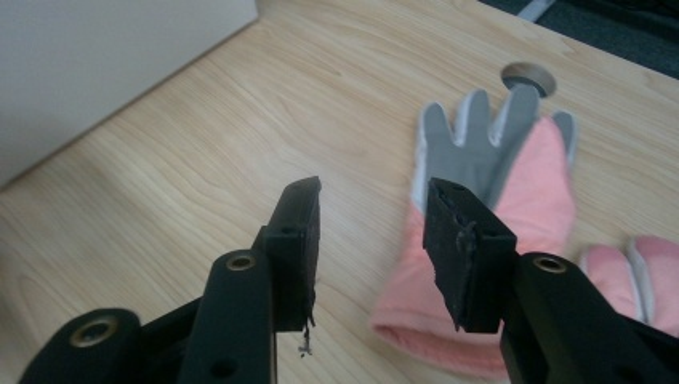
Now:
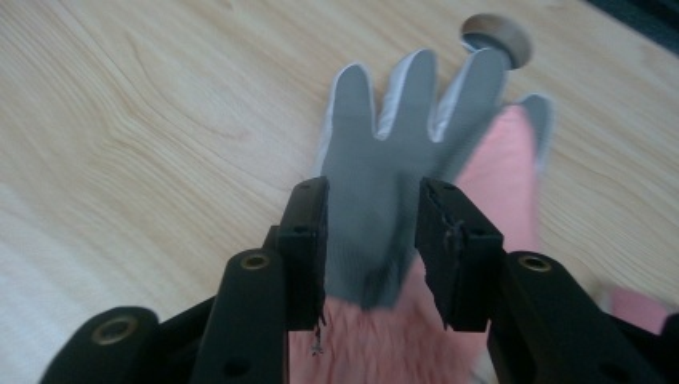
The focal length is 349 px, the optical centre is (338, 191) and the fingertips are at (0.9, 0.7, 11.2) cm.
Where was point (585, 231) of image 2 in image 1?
[614, 203]
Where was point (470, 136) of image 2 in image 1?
[517, 141]
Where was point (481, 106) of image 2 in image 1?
[522, 122]
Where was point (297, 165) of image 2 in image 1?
[402, 170]
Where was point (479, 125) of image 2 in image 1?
[522, 134]
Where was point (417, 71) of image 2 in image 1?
[475, 103]
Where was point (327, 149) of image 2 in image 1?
[426, 154]
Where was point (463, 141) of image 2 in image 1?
[513, 144]
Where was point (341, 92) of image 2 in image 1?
[428, 119]
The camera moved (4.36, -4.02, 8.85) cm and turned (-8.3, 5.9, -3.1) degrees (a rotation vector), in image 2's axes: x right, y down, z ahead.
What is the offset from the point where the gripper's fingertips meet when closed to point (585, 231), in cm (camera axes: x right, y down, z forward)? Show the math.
Same point in image 1: (614, 203)
Lens distortion: small
Without the rotation = (614, 203) rotated by (8.3, -5.9, 3.1) degrees = (561, 166)
Disparity in y = 166 - 231 = -65 px
Pixels from centre = 166 - 191 = -25 px
Depth = (focal length × move down - pixels from centre × move ahead) / disparity = (349 × (-4.02) - (-25) × 8.85) / (-65) = (-1402.98 - (-221.25)) / (-65) = -1181.73 / (-65) = 18.2 cm
Right of the camera = (x - centre x) × depth / focal length = (585 - 338) × 18.2 / 349 = 12.9 cm
Down from the camera = (y - centre y) × depth / focal length = (231 - 191) × 18.2 / 349 = 2.1 cm
From the fingertips = (right, down, depth) - fingertips = (12.9, 2.1, 18.2) - (0.9, 0.7, 11.2) = (12.0, 1.4, 7.0) cm
Between the fingers? no
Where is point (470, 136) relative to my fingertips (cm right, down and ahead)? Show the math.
Same point in image 1: (517, 141)
Lens distortion: small
Without the rotation = (517, 141) rotated by (8.3, -5.9, 3.1) degrees = (482, 100)
Disparity in y = 100 - 136 = -36 px
Pixels from centre = 100 - 191 = -91 px
Depth = (focal length × move down - pixels from centre × move ahead) / disparity = (349 × (-4.02) - (-91) × 8.85) / (-36) = (-1402.98 - (-805.35)) / (-36) = -597.63 / (-36) = 16.6 cm
Right of the camera = (x - centre x) × depth / focal length = (470 - 338) × 16.6 / 349 = 6.3 cm
Down from the camera = (y - centre y) × depth / focal length = (136 - 191) × 16.6 / 349 = -2.6 cm
From the fingertips = (right, down, depth) - fingertips = (6.3, -2.6, 16.6) - (0.9, 0.7, 11.2) = (5.4, -3.3, 5.4) cm
Between the fingers? no
